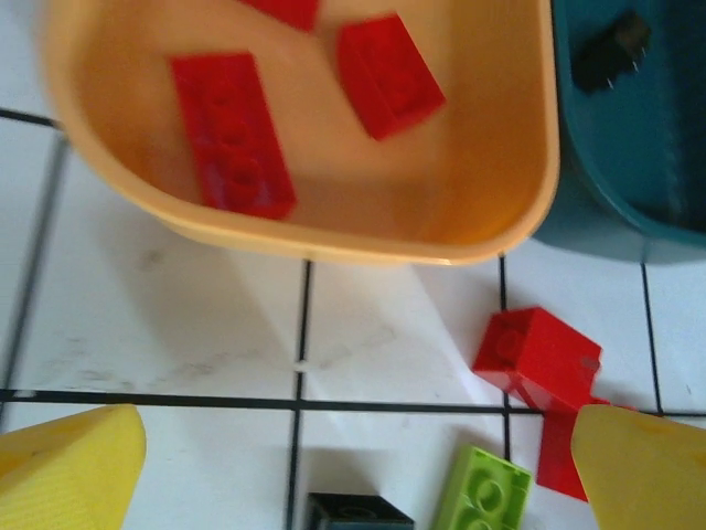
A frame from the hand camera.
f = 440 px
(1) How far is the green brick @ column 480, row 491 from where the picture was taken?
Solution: Somewhere near 7.1 in.
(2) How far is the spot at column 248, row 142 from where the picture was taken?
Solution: Somewhere near 6.4 in.
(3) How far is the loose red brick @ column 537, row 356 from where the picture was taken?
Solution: Somewhere near 7.1 in.
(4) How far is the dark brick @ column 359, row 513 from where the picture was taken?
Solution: Somewhere near 5.9 in.
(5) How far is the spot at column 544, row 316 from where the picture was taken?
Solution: Somewhere near 7.3 in.
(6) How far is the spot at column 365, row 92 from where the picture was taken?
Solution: Somewhere near 7.6 in.
